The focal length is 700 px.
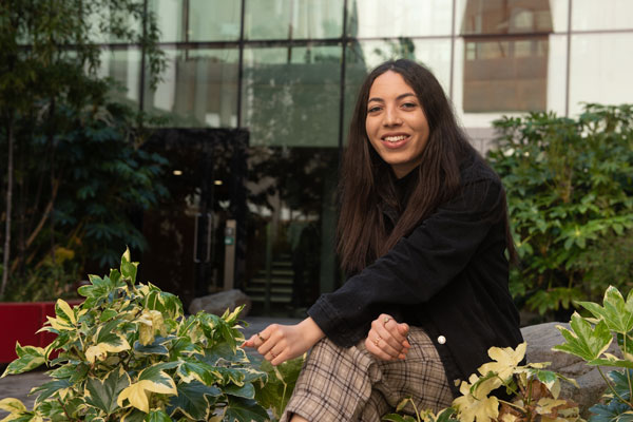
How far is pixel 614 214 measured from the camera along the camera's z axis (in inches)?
291

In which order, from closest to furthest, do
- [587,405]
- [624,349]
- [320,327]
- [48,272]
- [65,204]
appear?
[624,349], [320,327], [587,405], [48,272], [65,204]

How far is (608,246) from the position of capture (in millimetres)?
6809

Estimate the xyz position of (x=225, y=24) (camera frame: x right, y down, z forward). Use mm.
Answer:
(-1330, -2713, 10234)

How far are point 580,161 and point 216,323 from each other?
6.67 metres

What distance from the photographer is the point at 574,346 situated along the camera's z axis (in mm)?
1406

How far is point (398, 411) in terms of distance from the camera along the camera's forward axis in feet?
6.22

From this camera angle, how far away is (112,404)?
163 centimetres

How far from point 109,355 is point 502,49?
8731 mm

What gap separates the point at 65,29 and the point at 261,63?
4.08m

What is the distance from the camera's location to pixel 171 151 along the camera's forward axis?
10.0 metres

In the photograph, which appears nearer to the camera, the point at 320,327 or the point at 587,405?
the point at 320,327

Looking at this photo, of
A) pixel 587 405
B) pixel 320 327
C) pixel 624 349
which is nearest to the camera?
pixel 624 349

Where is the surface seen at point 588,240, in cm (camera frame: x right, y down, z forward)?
(291, 31, 754)

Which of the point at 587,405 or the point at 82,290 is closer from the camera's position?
the point at 82,290

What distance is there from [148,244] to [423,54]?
467 cm

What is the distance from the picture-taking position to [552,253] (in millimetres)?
7707

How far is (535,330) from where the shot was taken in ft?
10.6

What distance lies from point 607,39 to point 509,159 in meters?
2.55

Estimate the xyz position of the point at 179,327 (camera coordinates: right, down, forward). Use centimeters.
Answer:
(-37, 31, 189)

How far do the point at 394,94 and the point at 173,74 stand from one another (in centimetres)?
853

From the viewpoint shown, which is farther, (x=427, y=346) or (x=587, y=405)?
(x=587, y=405)

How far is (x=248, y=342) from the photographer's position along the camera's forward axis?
5.97 ft
